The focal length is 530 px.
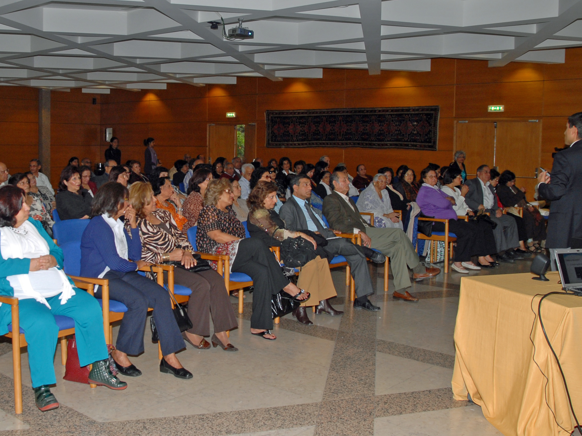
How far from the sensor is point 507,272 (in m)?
6.45

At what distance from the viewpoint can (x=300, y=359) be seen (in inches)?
140

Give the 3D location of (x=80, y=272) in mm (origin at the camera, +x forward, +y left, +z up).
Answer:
(3394, 1332, -347)

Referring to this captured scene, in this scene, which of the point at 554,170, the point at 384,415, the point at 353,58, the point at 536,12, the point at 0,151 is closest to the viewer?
the point at 384,415

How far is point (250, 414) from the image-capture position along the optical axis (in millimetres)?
2766

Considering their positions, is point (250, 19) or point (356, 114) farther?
point (356, 114)

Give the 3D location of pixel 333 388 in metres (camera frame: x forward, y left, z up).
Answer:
(3.10, -0.25, -1.00)

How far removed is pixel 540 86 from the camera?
383 inches

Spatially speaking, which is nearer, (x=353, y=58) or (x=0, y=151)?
(x=353, y=58)

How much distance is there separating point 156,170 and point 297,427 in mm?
3196

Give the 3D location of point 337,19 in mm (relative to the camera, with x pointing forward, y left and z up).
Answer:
(6897, -611, 2586)

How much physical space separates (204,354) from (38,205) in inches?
129

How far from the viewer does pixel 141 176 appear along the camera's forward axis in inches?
309

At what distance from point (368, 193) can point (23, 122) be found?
521 inches

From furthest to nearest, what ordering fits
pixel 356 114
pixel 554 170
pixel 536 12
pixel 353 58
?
1. pixel 356 114
2. pixel 353 58
3. pixel 536 12
4. pixel 554 170

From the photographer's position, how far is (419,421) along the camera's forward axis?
2707 millimetres

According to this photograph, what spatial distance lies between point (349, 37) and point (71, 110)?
11595 mm

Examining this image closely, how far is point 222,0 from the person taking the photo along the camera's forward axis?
6.36m

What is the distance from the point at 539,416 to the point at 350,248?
2639 millimetres

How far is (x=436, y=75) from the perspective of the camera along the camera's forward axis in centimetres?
1073

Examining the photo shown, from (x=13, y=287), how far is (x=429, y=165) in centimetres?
559

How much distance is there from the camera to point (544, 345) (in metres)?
2.31

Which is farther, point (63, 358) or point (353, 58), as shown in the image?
point (353, 58)
